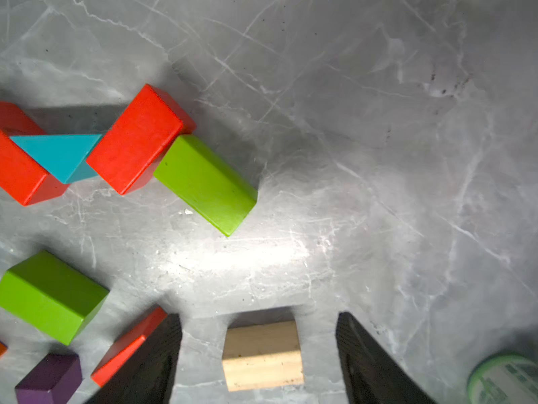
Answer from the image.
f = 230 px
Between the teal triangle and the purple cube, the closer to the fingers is the teal triangle.
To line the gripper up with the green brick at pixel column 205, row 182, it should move 2.7 centimeters to the left and 3.4 centimeters up.
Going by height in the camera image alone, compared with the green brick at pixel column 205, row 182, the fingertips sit lower.
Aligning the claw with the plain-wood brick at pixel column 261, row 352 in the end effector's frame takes 0.9 centimeters to the right and 8.6 centimeters down.
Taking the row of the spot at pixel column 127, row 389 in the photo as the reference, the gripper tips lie above it.
